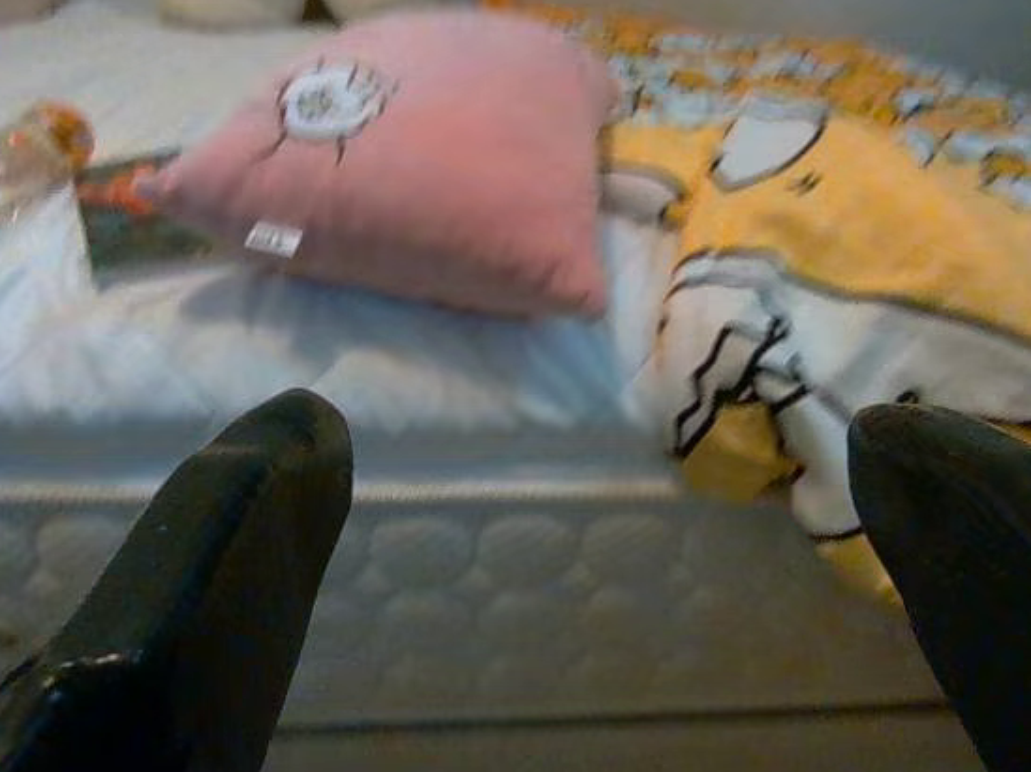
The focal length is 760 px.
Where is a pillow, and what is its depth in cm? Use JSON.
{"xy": [415, 162], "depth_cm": 42.1}
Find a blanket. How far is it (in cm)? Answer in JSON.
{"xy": [907, 231], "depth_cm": 46.1}
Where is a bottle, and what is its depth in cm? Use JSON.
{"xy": [30, 156], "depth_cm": 59.9}
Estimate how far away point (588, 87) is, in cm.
56.2
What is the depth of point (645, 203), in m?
0.594
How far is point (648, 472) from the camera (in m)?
0.467
